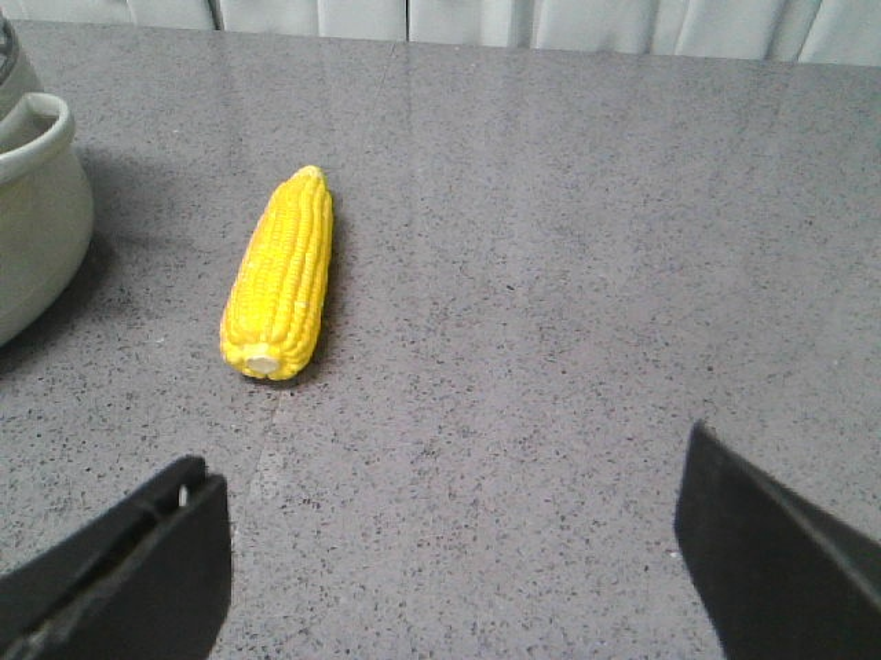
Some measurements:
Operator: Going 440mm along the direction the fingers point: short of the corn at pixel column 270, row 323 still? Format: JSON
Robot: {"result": false}
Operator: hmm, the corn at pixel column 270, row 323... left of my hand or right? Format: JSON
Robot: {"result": "left"}
